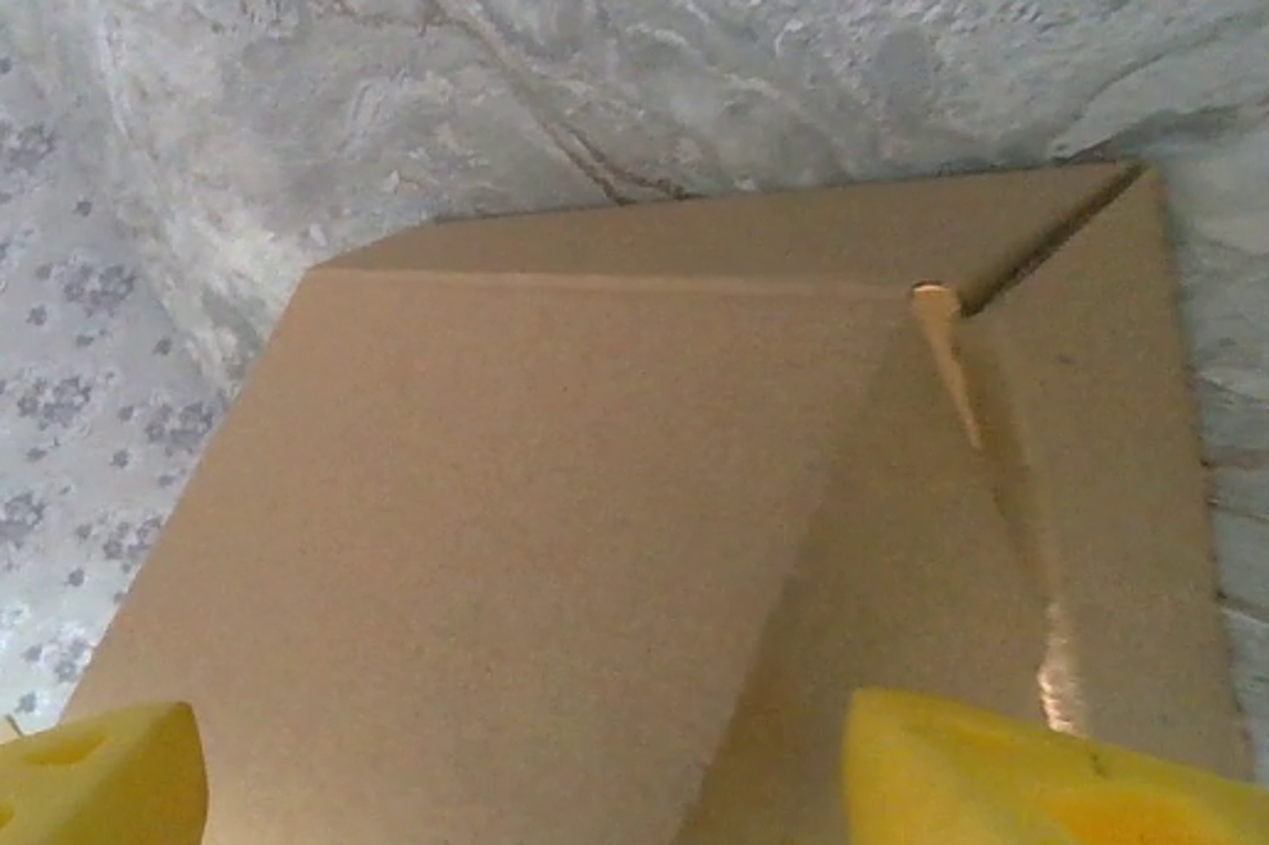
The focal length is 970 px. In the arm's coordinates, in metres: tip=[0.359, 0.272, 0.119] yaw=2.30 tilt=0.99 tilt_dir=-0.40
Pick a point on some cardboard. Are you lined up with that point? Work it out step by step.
Cardboard: pixel (560, 523)
Spot straight below the gripper: (722, 594)
Offset right in the image ≈ -0.027 m
Offset up in the image ≈ -0.017 m (as if seen from straight overhead; perspective puts the point's pixel above the landing spot)
Image right, in the arm's axes = (cos(yaw), sin(yaw)) = (cos(2.30), sin(2.30)) = (-0.666, 0.746)
Image up, in the arm's axes = (-sin(yaw), cos(yaw)) = (-0.746, -0.666)
Move = offset right * image right + offset up * image up = -0.027 * (-0.666, 0.746) + (-0.017) * (-0.746, -0.666) = (0.031, -0.009) m
Target = tip + move = (0.359, 0.272) + (0.031, -0.009) = (0.390, 0.263) m
Length of the move = sqrt(0.031^2 + (-0.009)^2) = 0.032 m
Lined up (within 0.02 m)? 0.032 >= 0.02, so no
